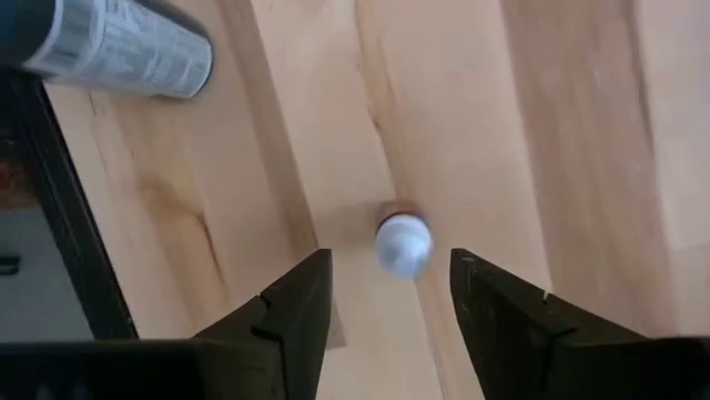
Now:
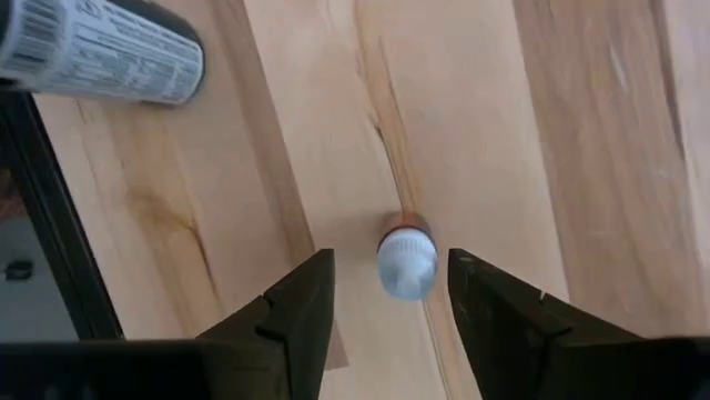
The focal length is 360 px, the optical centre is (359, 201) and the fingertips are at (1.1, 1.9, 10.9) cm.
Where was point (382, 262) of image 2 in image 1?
[380, 245]
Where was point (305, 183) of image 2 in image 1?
[308, 173]
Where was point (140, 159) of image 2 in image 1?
[150, 149]
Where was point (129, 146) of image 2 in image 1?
[138, 136]
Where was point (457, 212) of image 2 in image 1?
[449, 201]
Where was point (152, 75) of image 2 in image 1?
[167, 70]
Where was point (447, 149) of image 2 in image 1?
[440, 142]
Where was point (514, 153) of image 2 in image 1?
[501, 148]
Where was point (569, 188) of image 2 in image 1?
[551, 180]
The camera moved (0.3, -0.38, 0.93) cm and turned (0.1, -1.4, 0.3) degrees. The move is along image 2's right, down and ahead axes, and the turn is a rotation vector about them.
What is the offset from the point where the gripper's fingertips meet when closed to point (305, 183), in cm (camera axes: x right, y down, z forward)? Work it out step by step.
Same point in image 1: (308, 173)
Lens distortion: small
Without the rotation = (308, 173) rotated by (-0.1, 1.4, -0.3) degrees = (317, 174)
Parallax in x = 317 - 305 = 12 px
Pixels from centre = 317 - 359 = -42 px
Depth = (focal length * move right - pixels from centre * move ahead) / parallax = (360 * 0.3 - (-42) * 0.93) / 12 = (108 - (-39.06)) / 12 = 147.06 / 12 = 12.3 cm
Right of the camera = (x - centre x) * depth / focal length = (305 - 359) * 12.3 / 360 = -1.8 cm
Down from the camera = (y - centre y) * depth / focal length = (183 - 201) * 12.3 / 360 = -0.6 cm
From the fingertips = (right, down, depth) - fingertips = (-1.8, -0.6, 12.3) - (1.1, 1.9, 10.9) = (-2.9, -2.5, 1.4) cm
Would the fingertips close on that exact spot? no
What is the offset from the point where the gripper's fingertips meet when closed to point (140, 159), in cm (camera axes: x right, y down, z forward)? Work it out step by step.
Same point in image 1: (150, 149)
Lens distortion: small
Without the rotation = (150, 149) rotated by (-0.1, 1.4, -0.3) degrees = (161, 151)
Parallax in x = 161 - 140 = 21 px
Pixels from centre = 161 - 359 = -198 px
Depth = (focal length * move right - pixels from centre * move ahead) / parallax = (360 * 0.3 - (-198) * 0.93) / 21 = (108 - (-184.14)) / 21 = 292.14 / 21 = 13.9 cm
Right of the camera ≈ -8.6 cm
Down from the camera ≈ -1.7 cm
From the fingertips = (right, down, depth) - fingertips = (-8.6, -1.7, 13.9) - (1.1, 1.9, 10.9) = (-9.7, -3.6, 3.0) cm
Would the fingertips close on that exact spot? no
